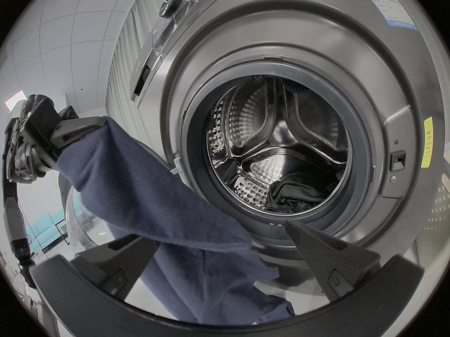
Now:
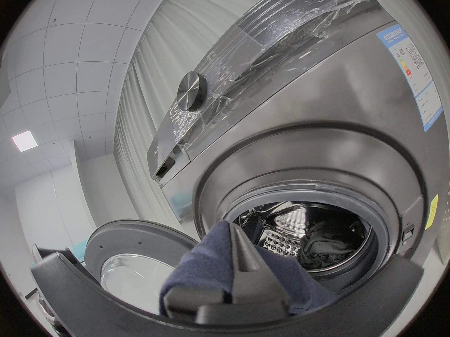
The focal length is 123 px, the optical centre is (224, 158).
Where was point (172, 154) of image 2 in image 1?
[148, 62]
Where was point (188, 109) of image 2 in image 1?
[165, 14]
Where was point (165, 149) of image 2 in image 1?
[143, 60]
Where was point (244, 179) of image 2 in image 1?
[202, 67]
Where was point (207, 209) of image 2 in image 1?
[171, 115]
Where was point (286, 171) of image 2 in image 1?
[238, 49]
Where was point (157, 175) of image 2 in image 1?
[135, 93]
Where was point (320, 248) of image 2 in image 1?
[288, 192]
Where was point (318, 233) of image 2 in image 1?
[290, 177]
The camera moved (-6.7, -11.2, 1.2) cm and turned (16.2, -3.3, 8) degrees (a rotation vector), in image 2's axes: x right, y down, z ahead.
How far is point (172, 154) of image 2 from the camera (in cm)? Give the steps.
Same point in image 1: (148, 62)
Lens distortion: too large to triangulate
Depth ≈ 23.7 cm
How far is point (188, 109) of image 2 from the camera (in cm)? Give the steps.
Same point in image 1: (165, 14)
Lens distortion: too large to triangulate
Depth ≈ 16.3 cm
